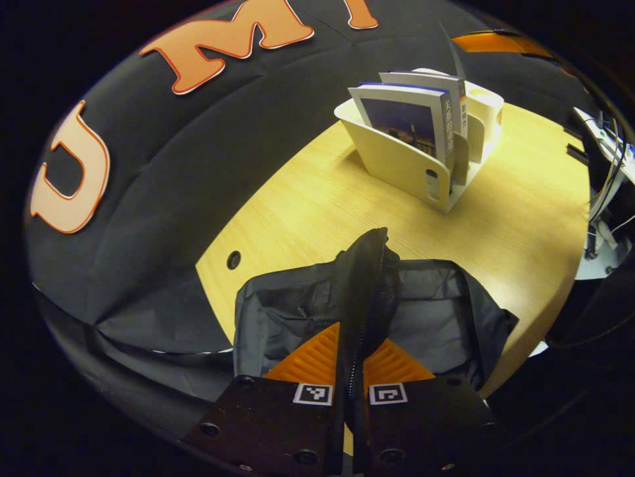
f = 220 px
Prompt: Which is closest to the camera between the table @ 514,219 and the spot at pixel 417,93?
Response: Should be the spot at pixel 417,93.

Prompt: what is distance of the bookshelf @ 402,165 to the camera
Response: Looks like 32 cm.

Prompt: For the spot at pixel 477,199 and the spot at pixel 299,123, whose distance to the camera is larger?
Response: The farther one is the spot at pixel 299,123.

Prompt: Would you say the spot at pixel 408,264 sits under 40 cm away from the camera?
Response: yes

Prompt: Does the spot at pixel 277,340 lie beyond 20 cm of the camera?
Response: yes

Prompt: 70 cm: is the spot at pixel 226,117 farther than that from the camera?
Response: no

Prompt: How distant is the spot at pixel 226,117 from the spot at pixel 362,357?
Response: Close to 55 cm.

Prompt: Does the spot at pixel 362,357 lie beyond 4.3 cm of the camera?
Response: yes

